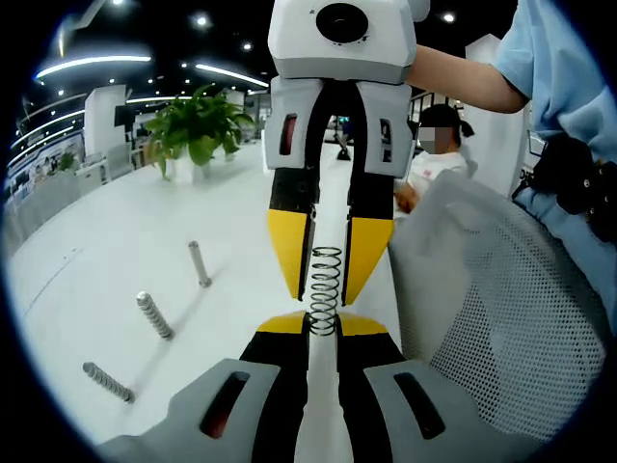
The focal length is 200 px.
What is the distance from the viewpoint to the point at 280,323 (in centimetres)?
9.2

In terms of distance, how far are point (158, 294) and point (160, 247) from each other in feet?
0.373

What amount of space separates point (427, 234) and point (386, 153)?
20.3 cm

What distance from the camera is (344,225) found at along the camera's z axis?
37.9 cm

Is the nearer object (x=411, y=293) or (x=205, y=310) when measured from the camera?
(x=205, y=310)

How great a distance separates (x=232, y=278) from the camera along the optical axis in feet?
0.771

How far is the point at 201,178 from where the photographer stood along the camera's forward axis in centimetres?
58.2

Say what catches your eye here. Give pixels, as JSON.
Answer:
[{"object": "spring", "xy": [324, 288]}]

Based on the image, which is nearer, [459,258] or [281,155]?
[281,155]

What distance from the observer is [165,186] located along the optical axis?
0.525 meters

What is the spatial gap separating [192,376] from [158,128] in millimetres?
680

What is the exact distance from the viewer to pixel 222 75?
394.9 cm

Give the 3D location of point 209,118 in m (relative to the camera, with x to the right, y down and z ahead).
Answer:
(-0.296, -0.298, 0.452)

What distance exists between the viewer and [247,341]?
16.2cm

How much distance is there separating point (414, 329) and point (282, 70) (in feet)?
0.843

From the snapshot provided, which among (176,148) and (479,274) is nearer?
(479,274)

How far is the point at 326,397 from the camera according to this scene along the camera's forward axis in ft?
0.395

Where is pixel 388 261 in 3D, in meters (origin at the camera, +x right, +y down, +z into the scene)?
(0.107, 0.053, 0.287)
